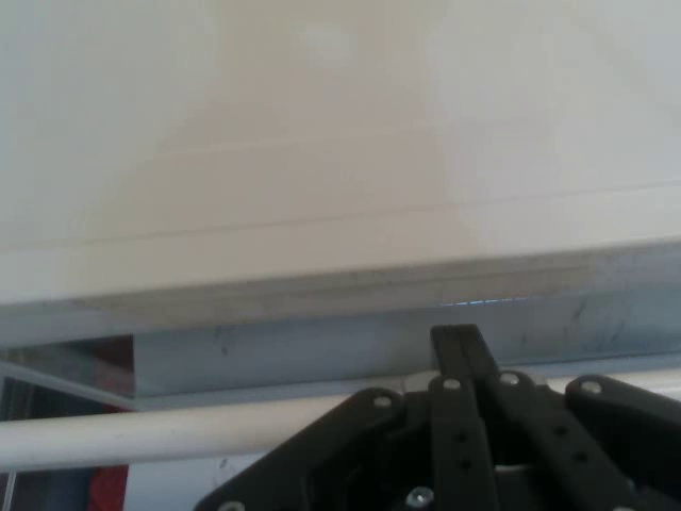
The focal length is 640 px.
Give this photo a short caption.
Black gripper near a pale bar
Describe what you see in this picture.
A black gripper reaches toward a long pale bar below a smooth off-white surface, with a patch of red at the lower left.
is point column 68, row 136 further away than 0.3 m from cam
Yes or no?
no
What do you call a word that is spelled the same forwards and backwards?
It is called a palindrome.
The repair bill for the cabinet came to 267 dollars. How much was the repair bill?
The repair bill was 267 dollars.
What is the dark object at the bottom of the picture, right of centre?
It is a black robot gripper with screws in it.
